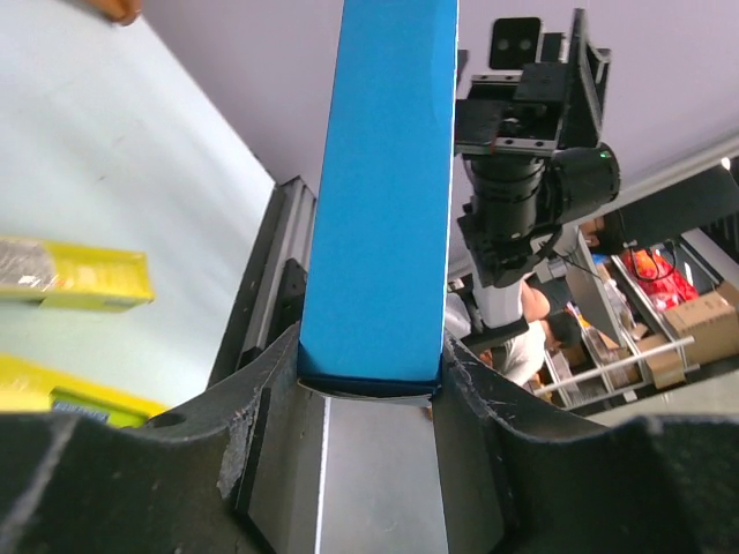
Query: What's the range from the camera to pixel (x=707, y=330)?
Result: 356.1 cm
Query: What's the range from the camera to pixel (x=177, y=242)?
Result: 41.9 cm
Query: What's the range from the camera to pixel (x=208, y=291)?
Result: 43.1 cm
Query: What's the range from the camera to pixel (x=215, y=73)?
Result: 63.9 cm
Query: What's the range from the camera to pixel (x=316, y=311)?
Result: 12.5 cm
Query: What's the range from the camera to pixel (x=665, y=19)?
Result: 60.5 cm
